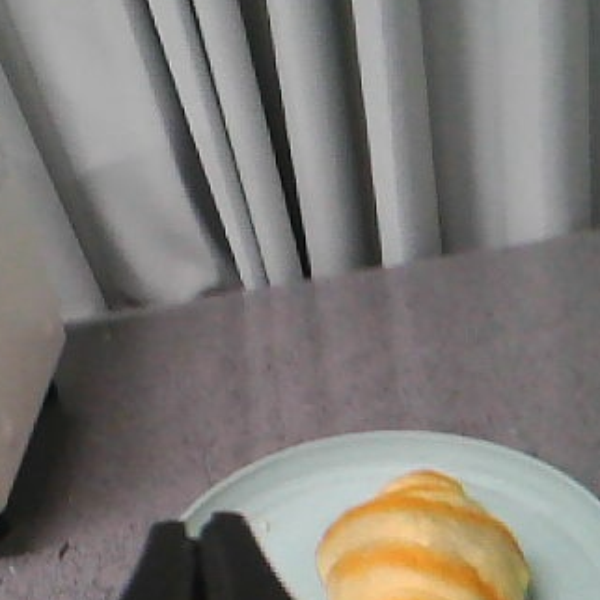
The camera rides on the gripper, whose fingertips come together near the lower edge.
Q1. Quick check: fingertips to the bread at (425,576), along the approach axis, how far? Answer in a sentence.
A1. The forward offset of the bread at (425,576) from the gripper's fingertips along the gripper's pointing direction is 0.193m.

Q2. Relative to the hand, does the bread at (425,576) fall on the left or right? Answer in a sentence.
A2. The bread at (425,576) is positioned to the gripper's right.

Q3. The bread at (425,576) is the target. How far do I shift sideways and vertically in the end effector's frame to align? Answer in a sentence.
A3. The in-plane displacement from the gripper axis to the bread at (425,576) amounts to 0.087m right and 0.135m down.

